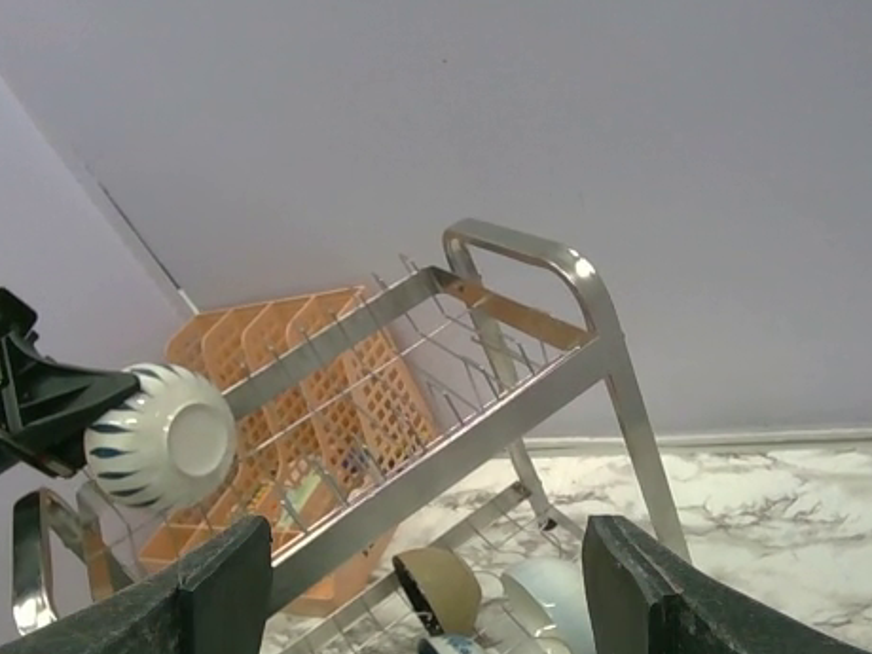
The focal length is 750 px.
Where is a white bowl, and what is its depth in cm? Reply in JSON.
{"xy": [162, 450], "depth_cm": 51.2}
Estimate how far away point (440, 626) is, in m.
0.698
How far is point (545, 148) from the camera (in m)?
0.751
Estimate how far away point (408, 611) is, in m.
0.880
